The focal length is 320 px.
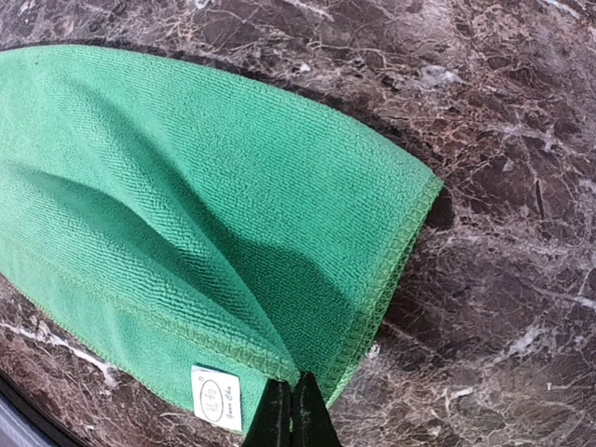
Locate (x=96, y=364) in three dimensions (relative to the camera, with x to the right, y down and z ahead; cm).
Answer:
(-12.2, 8.9, 16.3)

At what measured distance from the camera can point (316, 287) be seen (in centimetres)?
12.3

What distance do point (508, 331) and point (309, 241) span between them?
10.0 centimetres

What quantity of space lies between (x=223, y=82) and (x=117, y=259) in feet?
0.284

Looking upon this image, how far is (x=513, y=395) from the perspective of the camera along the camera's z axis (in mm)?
115

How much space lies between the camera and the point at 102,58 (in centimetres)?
13.2

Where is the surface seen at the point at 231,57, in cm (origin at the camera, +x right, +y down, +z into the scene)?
(-2.6, -7.4, 12.8)

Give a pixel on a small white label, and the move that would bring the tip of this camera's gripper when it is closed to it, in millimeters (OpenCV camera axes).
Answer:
(216,396), offset (-36, 33, 46)

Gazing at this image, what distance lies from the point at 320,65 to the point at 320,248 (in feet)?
0.245

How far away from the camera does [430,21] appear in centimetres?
10.9

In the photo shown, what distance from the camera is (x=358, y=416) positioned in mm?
132

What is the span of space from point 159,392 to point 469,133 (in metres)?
0.197

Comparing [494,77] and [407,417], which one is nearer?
[494,77]

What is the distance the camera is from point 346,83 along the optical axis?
11.9cm

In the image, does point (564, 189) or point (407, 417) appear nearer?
point (564, 189)

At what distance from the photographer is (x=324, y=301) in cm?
12.3

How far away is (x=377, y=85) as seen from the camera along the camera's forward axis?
117 mm
